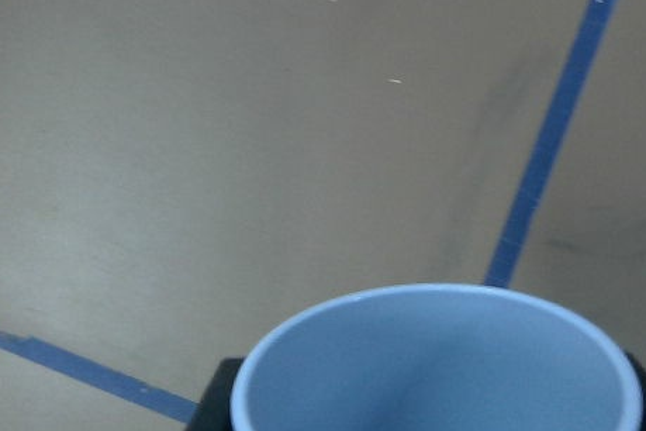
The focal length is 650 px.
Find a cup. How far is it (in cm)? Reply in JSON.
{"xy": [445, 380], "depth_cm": 16.0}
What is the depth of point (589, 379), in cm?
14.4
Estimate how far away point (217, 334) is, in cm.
27.1
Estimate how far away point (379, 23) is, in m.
0.264
